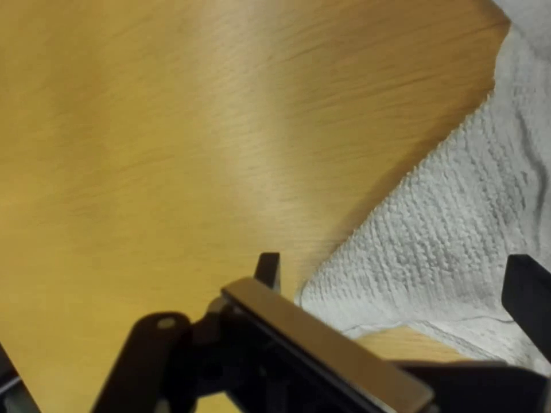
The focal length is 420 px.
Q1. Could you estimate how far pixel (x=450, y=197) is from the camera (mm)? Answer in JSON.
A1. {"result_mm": 185}

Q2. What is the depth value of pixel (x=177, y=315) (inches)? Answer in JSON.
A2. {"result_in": 4.3}

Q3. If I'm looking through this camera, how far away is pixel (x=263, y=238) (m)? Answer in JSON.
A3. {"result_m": 0.273}

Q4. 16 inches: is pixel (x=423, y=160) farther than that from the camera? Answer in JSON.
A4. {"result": false}

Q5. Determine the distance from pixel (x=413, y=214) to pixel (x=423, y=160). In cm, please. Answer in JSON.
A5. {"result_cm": 2.7}

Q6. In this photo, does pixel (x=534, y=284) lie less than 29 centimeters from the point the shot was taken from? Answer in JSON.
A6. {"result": true}

